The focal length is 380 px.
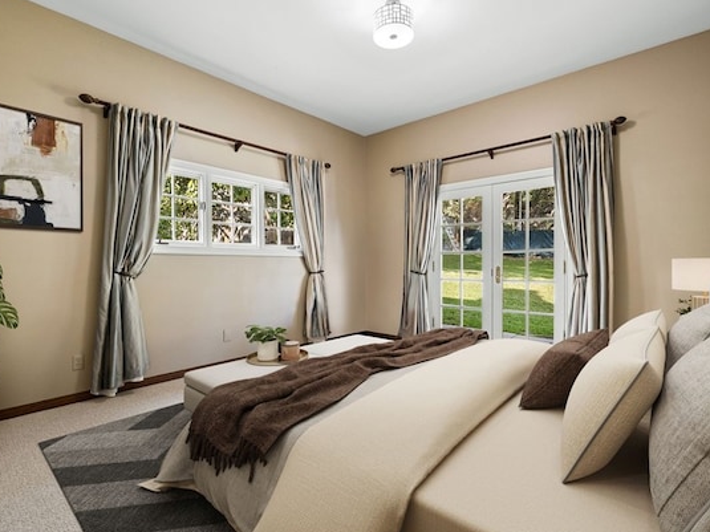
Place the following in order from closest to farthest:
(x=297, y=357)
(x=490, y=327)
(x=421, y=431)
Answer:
(x=421, y=431), (x=297, y=357), (x=490, y=327)

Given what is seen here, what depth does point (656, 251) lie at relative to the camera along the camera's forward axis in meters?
3.23

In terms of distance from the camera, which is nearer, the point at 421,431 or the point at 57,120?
the point at 421,431

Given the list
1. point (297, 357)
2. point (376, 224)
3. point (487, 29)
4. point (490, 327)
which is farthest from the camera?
point (376, 224)

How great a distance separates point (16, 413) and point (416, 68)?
4322mm

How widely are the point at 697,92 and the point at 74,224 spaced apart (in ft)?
16.7

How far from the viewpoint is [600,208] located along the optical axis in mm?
3409

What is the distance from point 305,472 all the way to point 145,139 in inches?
125

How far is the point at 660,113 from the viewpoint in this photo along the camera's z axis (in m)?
3.20

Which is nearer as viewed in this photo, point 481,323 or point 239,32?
point 239,32

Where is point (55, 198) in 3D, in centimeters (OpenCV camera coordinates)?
(-225, -51, 288)

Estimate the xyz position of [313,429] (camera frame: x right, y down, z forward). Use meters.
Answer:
(-0.14, 0.55, 1.27)

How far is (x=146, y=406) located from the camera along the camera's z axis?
113 inches

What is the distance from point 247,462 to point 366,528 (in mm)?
625

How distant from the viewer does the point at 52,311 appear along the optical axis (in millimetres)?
2870

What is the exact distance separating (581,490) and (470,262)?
12.1 feet

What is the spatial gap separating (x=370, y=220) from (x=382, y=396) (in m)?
4.15

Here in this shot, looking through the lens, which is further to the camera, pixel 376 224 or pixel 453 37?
pixel 376 224

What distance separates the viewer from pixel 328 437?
3.93 feet

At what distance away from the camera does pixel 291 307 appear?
14.7 feet

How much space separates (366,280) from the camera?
17.8 ft

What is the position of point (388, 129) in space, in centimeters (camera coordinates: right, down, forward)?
(47, -189, 523)

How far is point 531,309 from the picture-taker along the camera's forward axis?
398 centimetres
